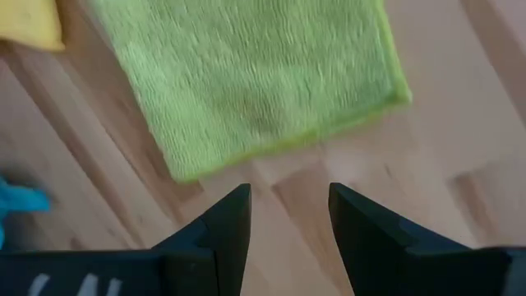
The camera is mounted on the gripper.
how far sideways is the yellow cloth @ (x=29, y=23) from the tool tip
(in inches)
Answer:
Measured left/right from the fingertips, the yellow cloth @ (x=29, y=23) sits 6.5 inches left.
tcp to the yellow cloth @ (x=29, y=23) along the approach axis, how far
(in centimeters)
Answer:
The remaining forward travel before the fingers are even with the yellow cloth @ (x=29, y=23) is 9.4 centimeters.
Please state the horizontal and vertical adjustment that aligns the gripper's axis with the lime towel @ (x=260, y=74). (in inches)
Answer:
The alignment correction needed for the lime towel @ (x=260, y=74) in the end effector's frame is 0.6 inches left and 1.6 inches up.
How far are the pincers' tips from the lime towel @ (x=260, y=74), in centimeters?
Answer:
Distance from the claw tips to the lime towel @ (x=260, y=74) is estimated at 8.0 centimeters.
